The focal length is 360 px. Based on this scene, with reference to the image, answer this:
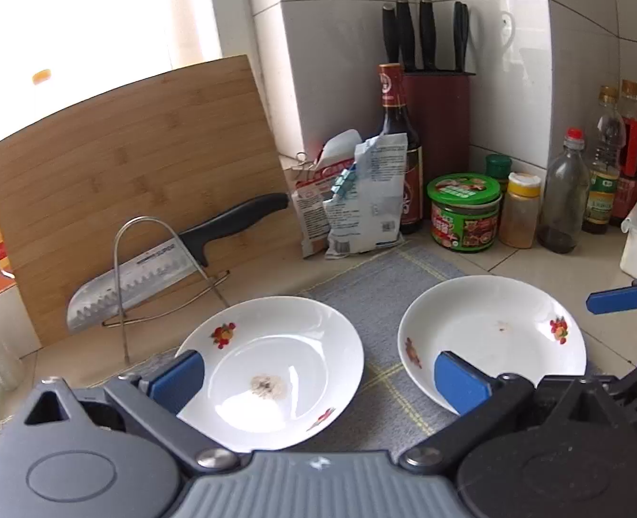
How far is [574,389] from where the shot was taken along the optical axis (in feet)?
0.240

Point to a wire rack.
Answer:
(156, 259)

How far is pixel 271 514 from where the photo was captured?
0.144 ft

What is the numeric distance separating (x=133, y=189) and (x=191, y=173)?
6.8cm

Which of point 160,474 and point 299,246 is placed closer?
point 160,474

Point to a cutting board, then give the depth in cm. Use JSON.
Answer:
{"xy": [134, 179], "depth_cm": 34.6}

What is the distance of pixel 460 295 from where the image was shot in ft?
1.149

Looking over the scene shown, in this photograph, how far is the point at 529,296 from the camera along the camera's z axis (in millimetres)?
320

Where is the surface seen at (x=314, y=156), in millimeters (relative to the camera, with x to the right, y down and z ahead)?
(-6, -151, 508)

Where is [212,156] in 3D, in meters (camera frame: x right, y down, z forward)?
(-0.121, -0.118, 0.381)

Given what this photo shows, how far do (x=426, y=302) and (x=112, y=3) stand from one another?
2.106ft

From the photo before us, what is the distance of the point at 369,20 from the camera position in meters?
0.452

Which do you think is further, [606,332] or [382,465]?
[606,332]

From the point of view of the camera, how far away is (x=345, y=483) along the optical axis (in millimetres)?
52

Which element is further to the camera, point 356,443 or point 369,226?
point 369,226

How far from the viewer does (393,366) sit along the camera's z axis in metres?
0.311

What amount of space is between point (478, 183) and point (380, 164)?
0.142 metres

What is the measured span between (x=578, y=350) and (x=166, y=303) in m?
0.478

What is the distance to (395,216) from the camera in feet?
1.495
